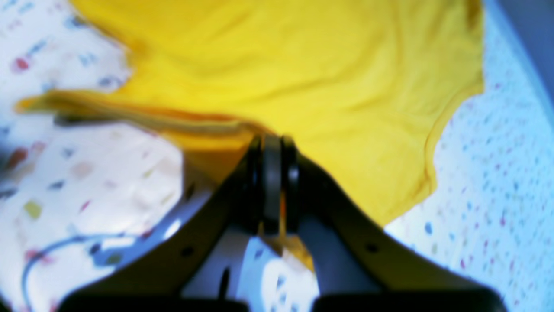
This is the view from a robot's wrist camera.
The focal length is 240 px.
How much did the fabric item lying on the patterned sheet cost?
Can't tell from the photo.
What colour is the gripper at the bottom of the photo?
The gripper is black.
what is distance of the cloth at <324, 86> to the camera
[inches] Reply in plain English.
Approximately 10.3 inches.
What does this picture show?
A black gripper is over a crumpled yellow piece of fabric, possibly a garment, on a white surface with small colourful spots.
